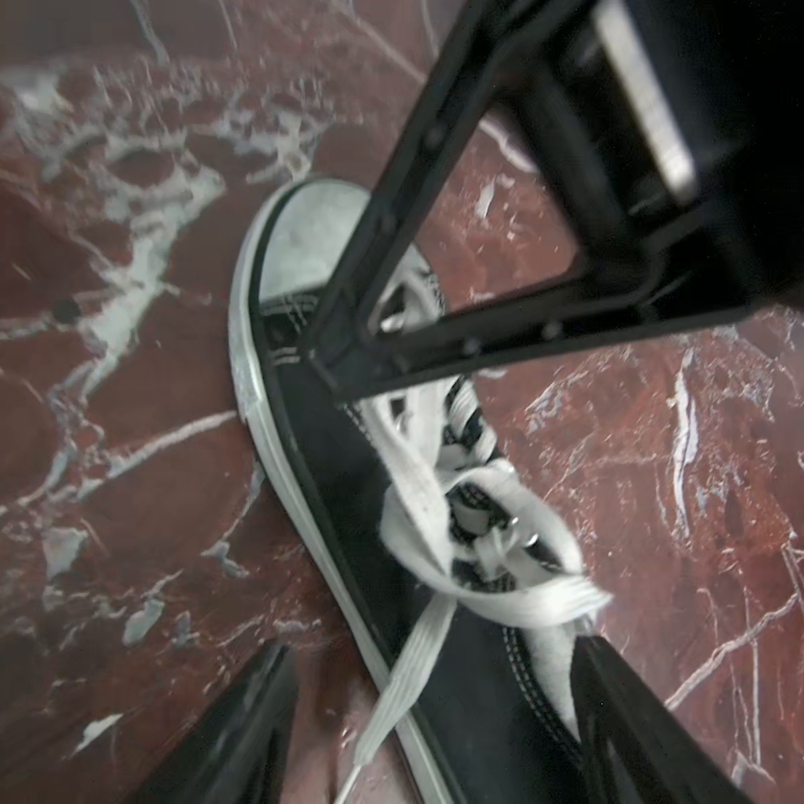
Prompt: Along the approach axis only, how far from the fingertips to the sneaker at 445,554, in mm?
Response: Roughly 26 millimetres.

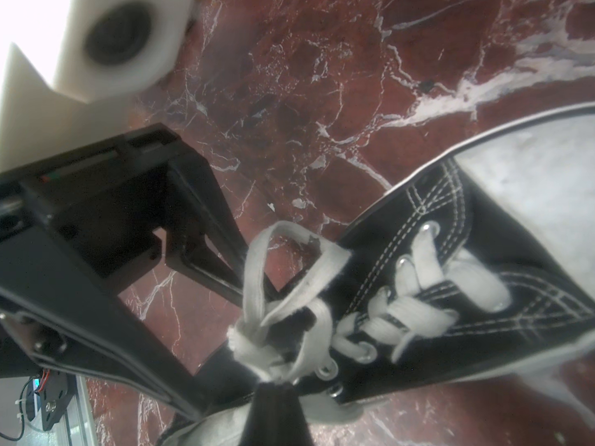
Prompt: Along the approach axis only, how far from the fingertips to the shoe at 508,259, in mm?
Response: Roughly 22 millimetres.

